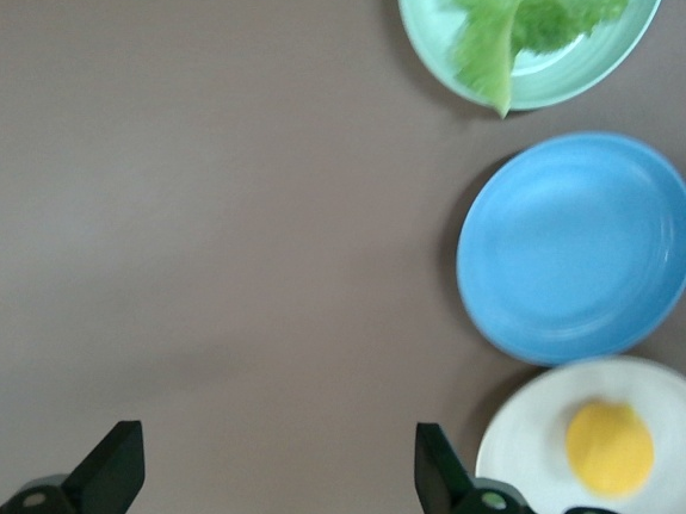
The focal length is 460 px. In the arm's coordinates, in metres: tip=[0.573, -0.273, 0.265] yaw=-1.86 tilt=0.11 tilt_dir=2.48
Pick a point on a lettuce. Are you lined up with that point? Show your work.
Lettuce: pixel (526, 24)
Where the gripper would land: (308, 285)
Gap right in the picture ≈ 0.175 m
Gap up in the picture ≈ 0.213 m
Picture right, in the arm's axes = (cos(yaw), sin(yaw)) = (cos(-1.86), sin(-1.86)) = (-0.285, -0.958)
Picture up, in the arm's axes = (-sin(yaw), cos(yaw)) = (0.958, -0.285)
Move = gap right × picture right + gap up × picture up = 0.175 × (-0.285, -0.958) + 0.213 × (0.958, -0.285) = (0.154, -0.228) m
Goal = tip + move = (0.573, -0.273) + (0.154, -0.228) = (0.727, -0.501) m
Length of the move = √(0.154² + (-0.228)²) = 0.275 m
Lined up (within 0.02 m)? 0.275 ≥ 0.02, so no
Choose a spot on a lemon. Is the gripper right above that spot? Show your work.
Lemon: pixel (610, 449)
Where the gripper would land: (308, 285)
Gap right in the picture ≈ 0.267 m
Gap up in the picture ≈ -0.142 m
Picture right, in the arm's axes = (cos(yaw), sin(yaw)) = (cos(-1.86), sin(-1.86)) = (-0.285, -0.958)
Picture up, in the arm's axes = (-sin(yaw), cos(yaw)) = (0.958, -0.285)
Move = gap right × picture right + gap up × picture up = 0.267 × (-0.285, -0.958) + (-0.142) × (0.958, -0.285) = (-0.212, -0.215) m
Goal = tip + move = (0.573, -0.273) + (-0.212, -0.215) = (0.361, -0.488) m
Length of the move = √((-0.212)² + (-0.215)²) = 0.302 m
Lined up (within 0.02 m)? 0.302 ≥ 0.02, so no
